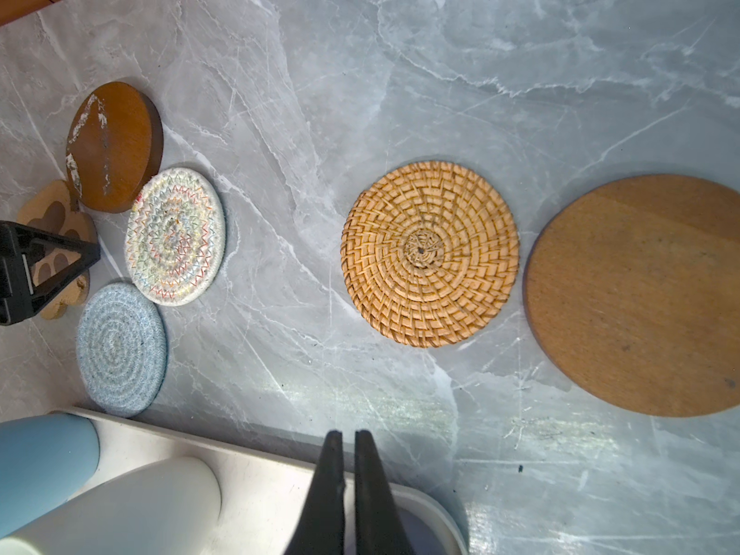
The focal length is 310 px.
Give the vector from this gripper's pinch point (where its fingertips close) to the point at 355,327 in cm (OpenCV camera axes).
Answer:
(-0.4, -1.7, 11.4)

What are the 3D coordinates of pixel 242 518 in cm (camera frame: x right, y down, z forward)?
(-9.4, 16.5, 22.8)

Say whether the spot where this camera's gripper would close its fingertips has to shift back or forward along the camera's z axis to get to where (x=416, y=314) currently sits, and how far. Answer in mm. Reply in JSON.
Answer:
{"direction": "forward", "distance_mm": 99}

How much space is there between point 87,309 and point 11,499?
0.444 feet

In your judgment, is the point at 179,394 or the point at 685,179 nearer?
the point at 685,179

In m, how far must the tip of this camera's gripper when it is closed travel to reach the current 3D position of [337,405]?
0.122

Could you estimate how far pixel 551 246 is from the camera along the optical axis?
6.73 inches

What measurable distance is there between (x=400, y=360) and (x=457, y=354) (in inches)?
1.39

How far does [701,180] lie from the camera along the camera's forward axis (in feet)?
0.510

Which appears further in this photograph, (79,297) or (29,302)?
(79,297)

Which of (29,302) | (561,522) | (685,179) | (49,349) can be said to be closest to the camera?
(685,179)

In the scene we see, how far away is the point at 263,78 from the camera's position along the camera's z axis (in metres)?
0.233

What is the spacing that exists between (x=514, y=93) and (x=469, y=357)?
0.489 feet

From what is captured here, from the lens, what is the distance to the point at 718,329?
0.153m

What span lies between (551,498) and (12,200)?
1.788 ft

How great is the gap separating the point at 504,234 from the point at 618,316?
66 millimetres

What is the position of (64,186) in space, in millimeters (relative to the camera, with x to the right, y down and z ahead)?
(-297, -83, 284)

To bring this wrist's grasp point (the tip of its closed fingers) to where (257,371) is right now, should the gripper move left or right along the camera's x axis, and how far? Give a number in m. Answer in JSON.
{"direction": "left", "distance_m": 0.078}

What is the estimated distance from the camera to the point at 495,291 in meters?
0.182

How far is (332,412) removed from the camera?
0.699 ft

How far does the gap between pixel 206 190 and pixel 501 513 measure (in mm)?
282

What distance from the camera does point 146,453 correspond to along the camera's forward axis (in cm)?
25.4

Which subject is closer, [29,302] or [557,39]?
[557,39]

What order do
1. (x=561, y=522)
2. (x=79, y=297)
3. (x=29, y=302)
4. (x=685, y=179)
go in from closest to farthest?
(x=685, y=179) < (x=561, y=522) < (x=29, y=302) < (x=79, y=297)

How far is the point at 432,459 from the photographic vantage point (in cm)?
19.6

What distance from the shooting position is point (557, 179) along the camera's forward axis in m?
0.180

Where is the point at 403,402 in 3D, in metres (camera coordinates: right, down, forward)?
(0.021, 0.074, 0.201)
